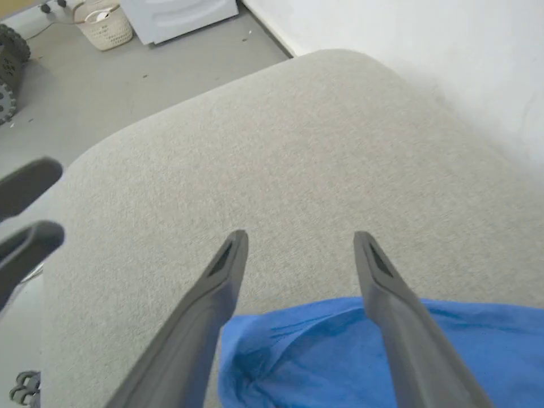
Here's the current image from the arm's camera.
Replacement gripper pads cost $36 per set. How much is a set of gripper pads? $36
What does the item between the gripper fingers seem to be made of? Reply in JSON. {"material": "fabric"}
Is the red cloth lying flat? The cloth is blue, not red, and it's wrinkled.
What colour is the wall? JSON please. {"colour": "white"}
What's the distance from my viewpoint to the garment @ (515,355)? 16.3 cm
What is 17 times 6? 102
